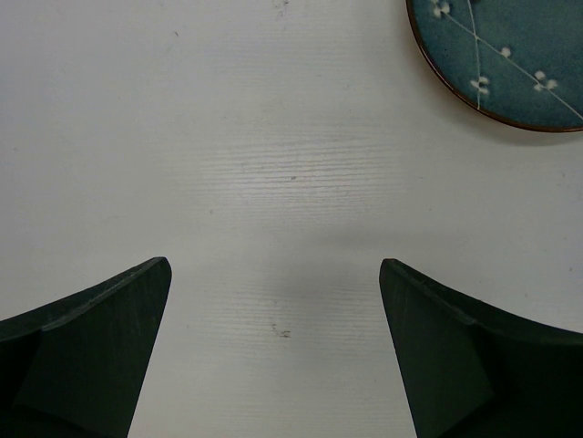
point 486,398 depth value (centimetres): 7.0
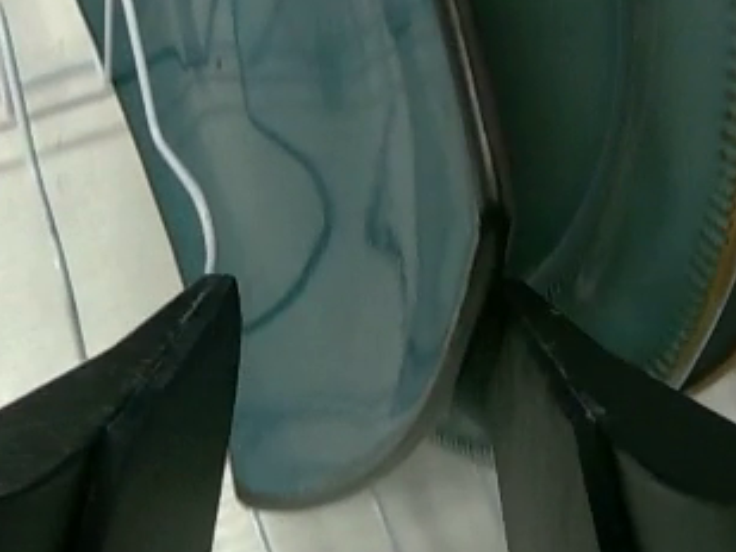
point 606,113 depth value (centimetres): 13.3
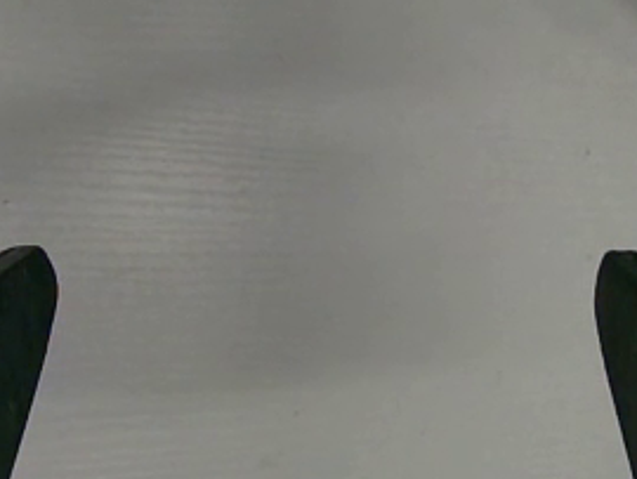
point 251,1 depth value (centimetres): 23.2
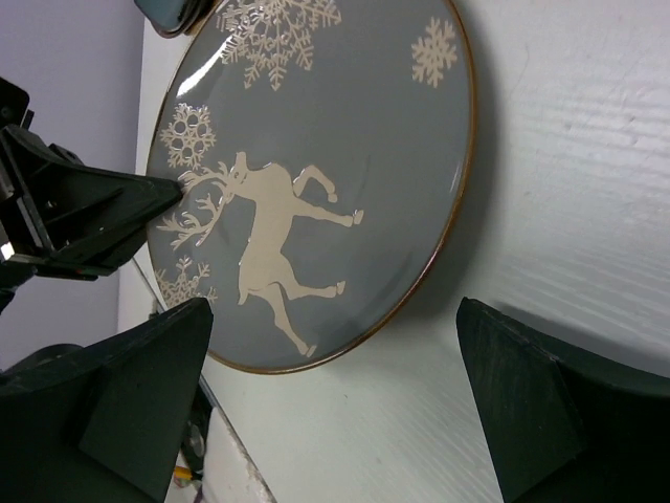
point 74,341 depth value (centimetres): 67.3
